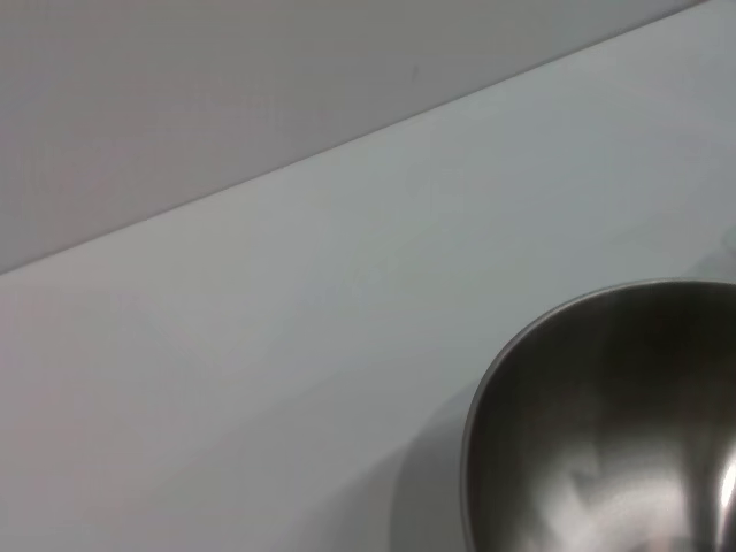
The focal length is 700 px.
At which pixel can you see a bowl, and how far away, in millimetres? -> column 610, row 427, 316 mm
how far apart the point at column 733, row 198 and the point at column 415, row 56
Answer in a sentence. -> Taking depth into account, the point at column 733, row 198 and the point at column 415, row 56 are 251 mm apart.
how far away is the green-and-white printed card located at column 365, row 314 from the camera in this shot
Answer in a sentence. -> The camera can't see the green-and-white printed card from here.
